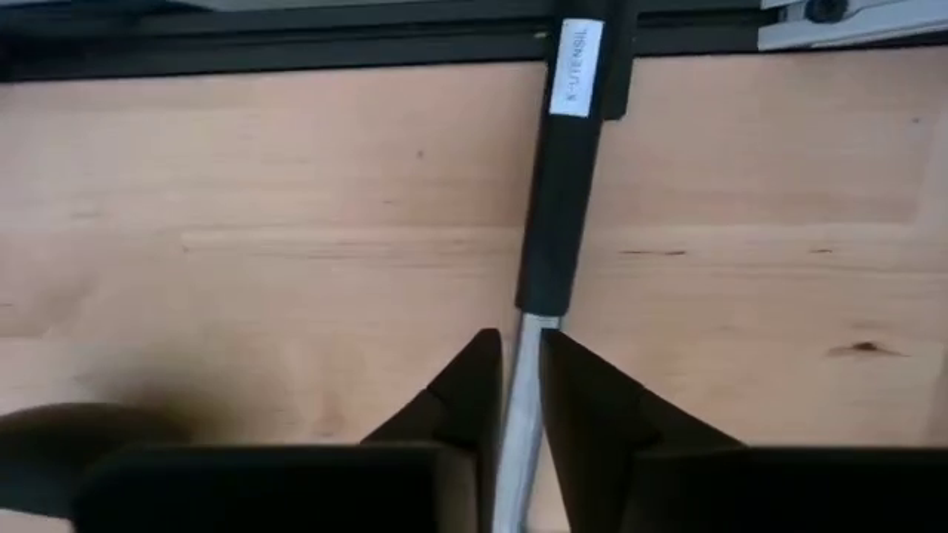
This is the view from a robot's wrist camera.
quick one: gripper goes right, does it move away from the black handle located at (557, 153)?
Nope.
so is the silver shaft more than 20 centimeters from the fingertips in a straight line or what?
Nope.
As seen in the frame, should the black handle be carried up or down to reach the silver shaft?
down
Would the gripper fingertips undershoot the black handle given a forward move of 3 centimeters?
Yep.
